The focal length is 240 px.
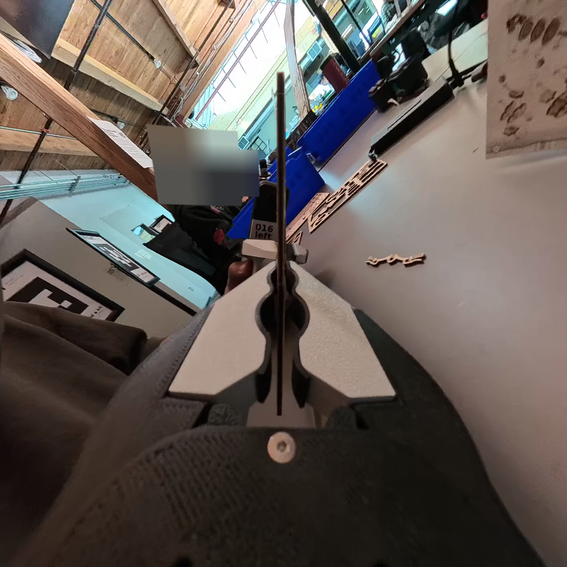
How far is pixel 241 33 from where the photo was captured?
4.992 metres

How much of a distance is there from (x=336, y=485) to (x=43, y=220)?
4954 mm

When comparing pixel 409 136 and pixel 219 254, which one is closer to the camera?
pixel 409 136

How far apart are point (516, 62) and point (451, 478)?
256 mm

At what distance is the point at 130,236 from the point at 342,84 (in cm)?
467.0

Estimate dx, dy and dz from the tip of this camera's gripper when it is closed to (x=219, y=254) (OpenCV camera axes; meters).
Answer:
(-0.372, -0.153, 1.227)

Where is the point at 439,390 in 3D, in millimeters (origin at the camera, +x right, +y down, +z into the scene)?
(43, 29, 65)

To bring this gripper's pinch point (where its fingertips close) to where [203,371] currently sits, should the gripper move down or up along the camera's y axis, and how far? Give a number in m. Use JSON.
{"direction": "down", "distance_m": 0.040}

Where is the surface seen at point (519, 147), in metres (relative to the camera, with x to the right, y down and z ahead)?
(0.179, -0.103, 0.180)

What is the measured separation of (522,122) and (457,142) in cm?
10.8

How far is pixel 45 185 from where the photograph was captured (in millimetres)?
3476

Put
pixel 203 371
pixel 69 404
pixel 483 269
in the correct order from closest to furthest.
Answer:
pixel 203 371, pixel 483 269, pixel 69 404

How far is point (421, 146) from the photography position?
1.081ft

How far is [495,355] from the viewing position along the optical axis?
12.0 cm

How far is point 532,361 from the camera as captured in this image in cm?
10.9

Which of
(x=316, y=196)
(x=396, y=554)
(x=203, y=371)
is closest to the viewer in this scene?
(x=396, y=554)

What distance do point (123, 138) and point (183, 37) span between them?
396.7cm

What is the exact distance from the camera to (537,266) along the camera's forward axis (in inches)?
5.17

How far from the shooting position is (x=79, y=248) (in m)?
3.602

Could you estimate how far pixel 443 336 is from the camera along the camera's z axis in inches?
5.75

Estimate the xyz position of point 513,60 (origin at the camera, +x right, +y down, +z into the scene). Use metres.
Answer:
(0.159, -0.154, 0.164)

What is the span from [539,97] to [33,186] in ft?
16.378

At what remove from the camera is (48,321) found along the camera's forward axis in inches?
13.30

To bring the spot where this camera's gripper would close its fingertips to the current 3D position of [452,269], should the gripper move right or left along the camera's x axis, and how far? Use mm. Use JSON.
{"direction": "right", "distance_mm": 121}

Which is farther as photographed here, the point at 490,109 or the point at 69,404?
the point at 69,404

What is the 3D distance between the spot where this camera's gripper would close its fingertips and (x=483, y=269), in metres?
0.129
